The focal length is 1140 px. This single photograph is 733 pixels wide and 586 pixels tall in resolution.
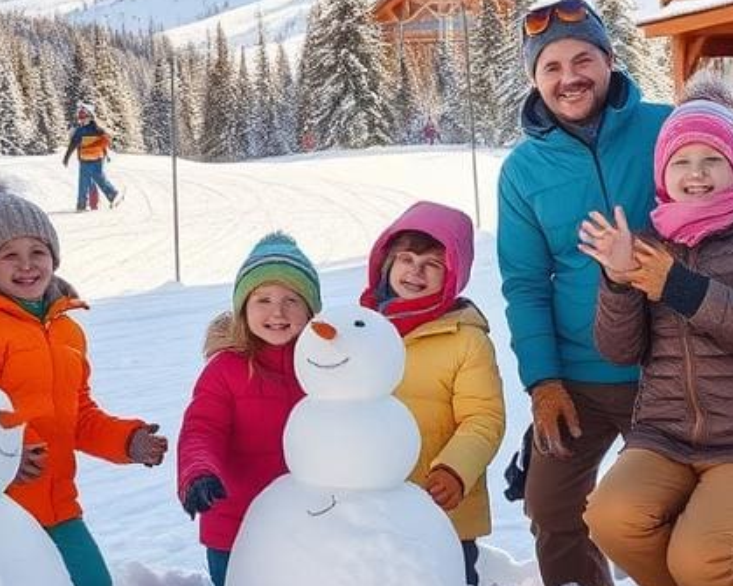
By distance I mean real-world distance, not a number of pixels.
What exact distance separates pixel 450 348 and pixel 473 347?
0.21ft

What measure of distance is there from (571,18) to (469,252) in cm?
76

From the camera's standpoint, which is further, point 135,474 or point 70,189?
point 70,189

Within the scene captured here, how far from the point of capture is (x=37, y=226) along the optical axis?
3310mm

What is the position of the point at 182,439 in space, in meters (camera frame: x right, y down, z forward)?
(-0.51, 0.40, 3.19)

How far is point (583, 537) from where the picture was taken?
11.9ft

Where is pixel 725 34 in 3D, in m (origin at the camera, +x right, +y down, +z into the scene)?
(6.15, -4.50, 20.19)

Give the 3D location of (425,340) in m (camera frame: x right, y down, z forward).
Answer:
(0.16, 0.13, 3.34)

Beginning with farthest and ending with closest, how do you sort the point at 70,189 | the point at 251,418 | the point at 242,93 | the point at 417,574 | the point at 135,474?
the point at 242,93 > the point at 70,189 > the point at 135,474 > the point at 251,418 > the point at 417,574

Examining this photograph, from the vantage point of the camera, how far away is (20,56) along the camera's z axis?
185ft

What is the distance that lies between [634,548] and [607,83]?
1.33 meters

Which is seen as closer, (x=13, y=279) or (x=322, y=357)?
(x=322, y=357)

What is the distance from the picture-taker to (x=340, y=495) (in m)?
2.60

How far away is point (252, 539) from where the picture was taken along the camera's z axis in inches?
104

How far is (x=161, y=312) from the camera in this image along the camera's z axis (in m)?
9.81

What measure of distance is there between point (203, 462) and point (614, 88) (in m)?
1.64

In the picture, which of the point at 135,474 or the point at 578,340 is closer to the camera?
the point at 578,340

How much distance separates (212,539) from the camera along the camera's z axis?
3.33m

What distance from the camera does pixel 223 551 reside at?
132 inches

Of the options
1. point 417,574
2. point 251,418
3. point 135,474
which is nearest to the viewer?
point 417,574

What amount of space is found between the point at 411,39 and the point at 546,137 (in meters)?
47.4

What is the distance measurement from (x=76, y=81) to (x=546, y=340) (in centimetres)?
5351

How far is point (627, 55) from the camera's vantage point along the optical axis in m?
39.6
